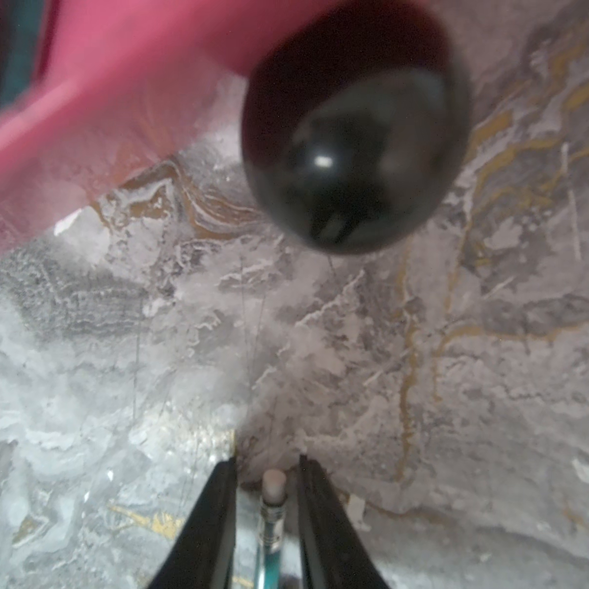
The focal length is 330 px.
Measure the gap from the fingertips to the teal pencil at (272,514).
1.4 cm
